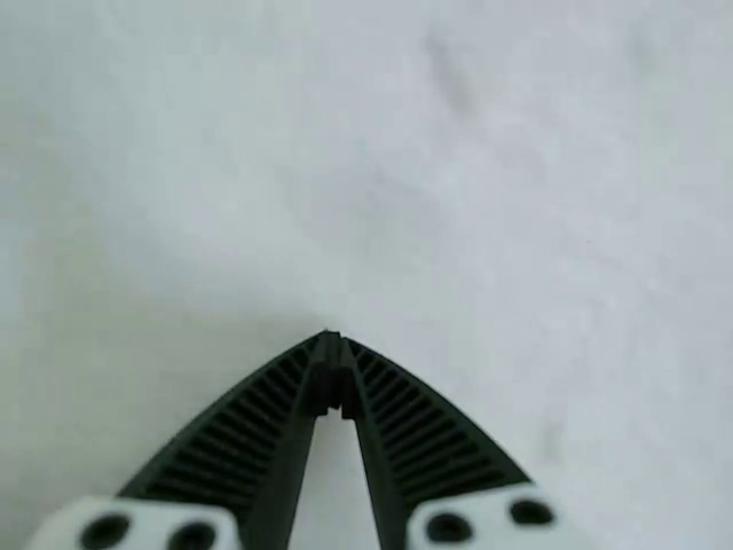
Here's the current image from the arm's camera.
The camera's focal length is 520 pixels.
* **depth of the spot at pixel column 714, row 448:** 5.1 inches
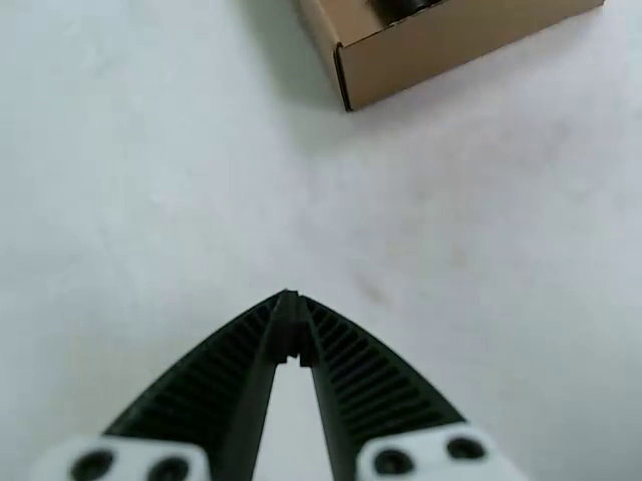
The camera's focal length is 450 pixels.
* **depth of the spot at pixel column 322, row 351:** 4.2 inches
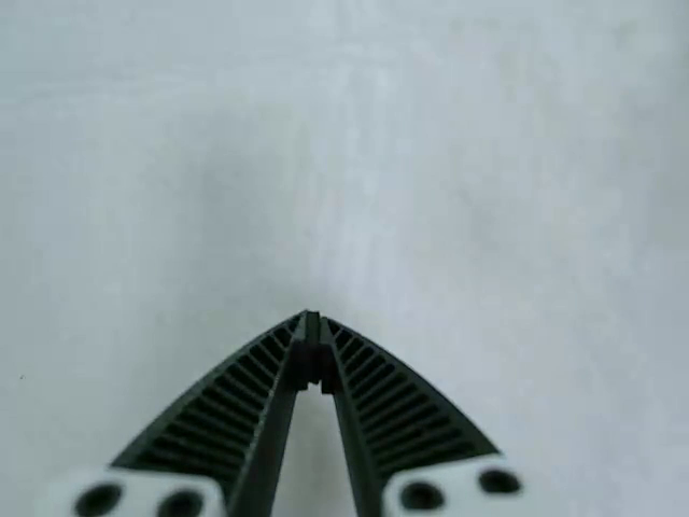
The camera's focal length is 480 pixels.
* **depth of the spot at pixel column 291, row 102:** 7.1 inches
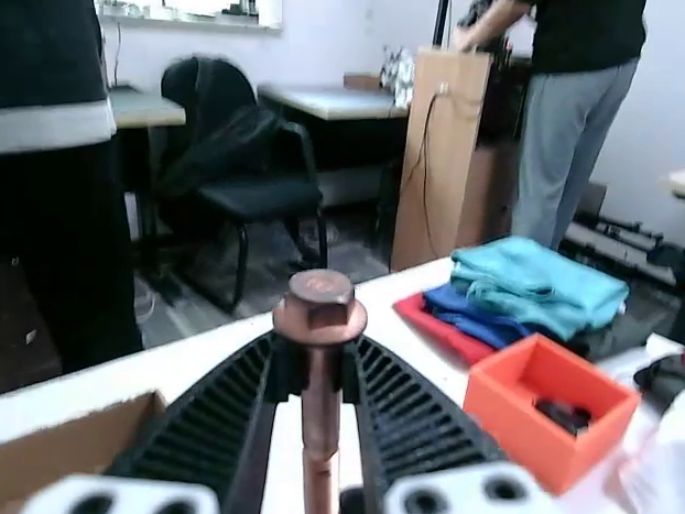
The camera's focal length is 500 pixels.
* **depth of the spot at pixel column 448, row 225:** 75.0 inches
